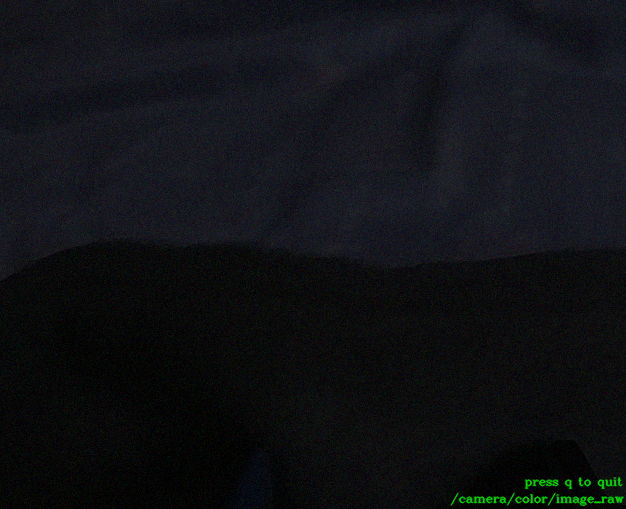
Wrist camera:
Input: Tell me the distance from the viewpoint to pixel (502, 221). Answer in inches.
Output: 7.6
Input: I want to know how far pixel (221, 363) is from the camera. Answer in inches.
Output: 5.3
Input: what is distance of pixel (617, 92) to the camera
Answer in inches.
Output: 7.9
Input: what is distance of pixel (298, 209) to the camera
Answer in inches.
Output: 9.1
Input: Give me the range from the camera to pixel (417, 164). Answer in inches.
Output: 8.7
